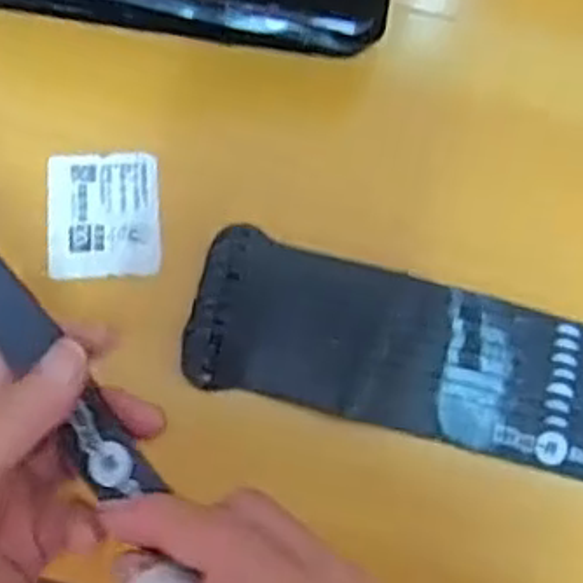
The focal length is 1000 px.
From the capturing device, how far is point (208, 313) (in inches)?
16.61

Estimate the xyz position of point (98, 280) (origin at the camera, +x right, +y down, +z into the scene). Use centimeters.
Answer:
(-8.5, -0.5, 43.6)

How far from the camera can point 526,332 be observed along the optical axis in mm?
436

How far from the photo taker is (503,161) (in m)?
0.487

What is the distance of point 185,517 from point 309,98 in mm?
252

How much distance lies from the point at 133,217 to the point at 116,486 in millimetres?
172

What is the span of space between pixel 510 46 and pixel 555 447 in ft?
0.674

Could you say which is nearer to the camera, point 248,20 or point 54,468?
point 54,468

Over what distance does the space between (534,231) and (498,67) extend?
0.089 m

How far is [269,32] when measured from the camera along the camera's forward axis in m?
0.460

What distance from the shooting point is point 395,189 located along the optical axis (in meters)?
0.476

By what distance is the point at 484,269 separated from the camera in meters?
0.462

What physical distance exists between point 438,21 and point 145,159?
0.545 ft

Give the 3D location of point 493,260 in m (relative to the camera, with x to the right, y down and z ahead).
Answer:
(0.093, -0.014, 0.465)

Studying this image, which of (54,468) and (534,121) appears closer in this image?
(54,468)

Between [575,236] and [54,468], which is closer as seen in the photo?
[54,468]

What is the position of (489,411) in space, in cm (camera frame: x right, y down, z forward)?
(8.2, 4.9, 42.1)

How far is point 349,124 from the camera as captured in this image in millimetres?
483

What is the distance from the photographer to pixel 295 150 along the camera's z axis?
1.549 feet

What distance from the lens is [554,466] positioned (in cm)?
42.1

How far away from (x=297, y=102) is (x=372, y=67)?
44mm
